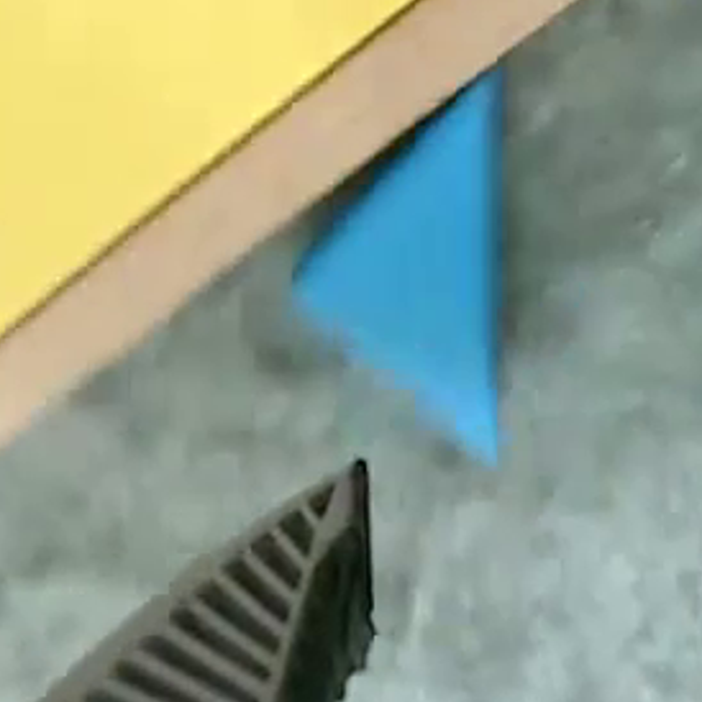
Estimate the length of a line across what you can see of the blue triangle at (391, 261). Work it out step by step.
Actual span ≈ 2.4 cm
Edges: (298, 259), (503, 265)
Span in pixels = √((503 - 298)² + (265 - 259)²) = 205 px
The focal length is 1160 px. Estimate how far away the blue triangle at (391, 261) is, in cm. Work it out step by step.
Depth = focal length · actual span / span in pixels = 1160 · 2.4 / 205 = 13.6 cm
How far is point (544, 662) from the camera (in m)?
0.17
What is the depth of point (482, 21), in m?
0.13
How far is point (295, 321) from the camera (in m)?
0.15
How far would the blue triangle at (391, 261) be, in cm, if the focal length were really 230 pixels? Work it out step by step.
Depth = focal length · actual span / span in pixels = 230 · 2.4 / 205 = 2.7 cm
